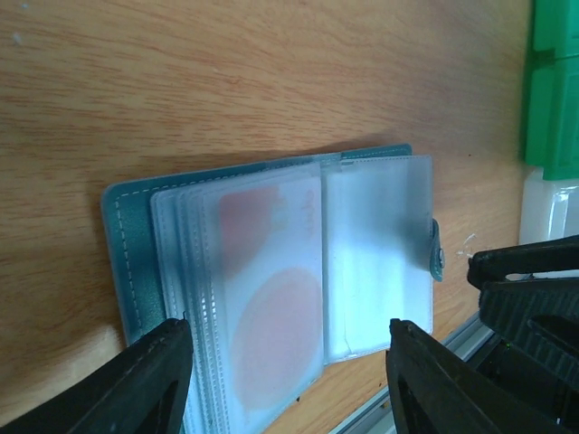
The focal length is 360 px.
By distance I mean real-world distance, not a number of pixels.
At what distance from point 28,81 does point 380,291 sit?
15.5 centimetres

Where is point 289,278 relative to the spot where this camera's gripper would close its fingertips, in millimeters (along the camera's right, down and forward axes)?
(0, -10, 38)

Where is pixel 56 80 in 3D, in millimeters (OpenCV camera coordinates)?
(-56, -32, 85)

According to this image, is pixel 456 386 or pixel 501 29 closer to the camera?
pixel 456 386

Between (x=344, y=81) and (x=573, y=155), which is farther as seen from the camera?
(x=573, y=155)

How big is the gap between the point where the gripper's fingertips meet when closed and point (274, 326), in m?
0.036

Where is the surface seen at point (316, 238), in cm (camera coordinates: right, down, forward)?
(1.2, 1.0, 14.4)

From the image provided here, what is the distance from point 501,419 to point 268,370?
92 mm

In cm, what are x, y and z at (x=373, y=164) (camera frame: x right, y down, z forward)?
(3.9, -2.3, 16.1)

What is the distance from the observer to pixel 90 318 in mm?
98

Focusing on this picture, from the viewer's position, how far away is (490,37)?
0.908 feet

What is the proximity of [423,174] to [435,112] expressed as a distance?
7.9cm

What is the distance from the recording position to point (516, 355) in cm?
37.5

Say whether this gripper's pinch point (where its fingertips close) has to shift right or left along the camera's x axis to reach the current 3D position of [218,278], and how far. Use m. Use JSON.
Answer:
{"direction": "left", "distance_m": 0.022}

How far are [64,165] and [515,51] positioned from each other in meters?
0.383

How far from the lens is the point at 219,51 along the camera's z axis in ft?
0.374

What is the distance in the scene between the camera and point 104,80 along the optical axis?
0.301ft

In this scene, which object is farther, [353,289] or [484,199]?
[484,199]

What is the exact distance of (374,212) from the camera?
164mm

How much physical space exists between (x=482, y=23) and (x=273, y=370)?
0.284 m

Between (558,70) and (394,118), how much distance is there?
0.847 ft

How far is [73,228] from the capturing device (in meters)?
0.092

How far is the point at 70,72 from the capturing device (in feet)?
0.283

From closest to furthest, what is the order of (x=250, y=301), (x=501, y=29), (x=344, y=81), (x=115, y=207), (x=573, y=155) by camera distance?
1. (x=115, y=207)
2. (x=250, y=301)
3. (x=344, y=81)
4. (x=501, y=29)
5. (x=573, y=155)

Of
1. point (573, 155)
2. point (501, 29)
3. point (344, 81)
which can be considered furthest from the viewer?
point (573, 155)

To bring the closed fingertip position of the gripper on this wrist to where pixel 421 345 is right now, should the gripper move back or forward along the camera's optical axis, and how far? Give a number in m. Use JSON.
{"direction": "back", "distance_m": 0.017}

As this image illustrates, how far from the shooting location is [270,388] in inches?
5.24
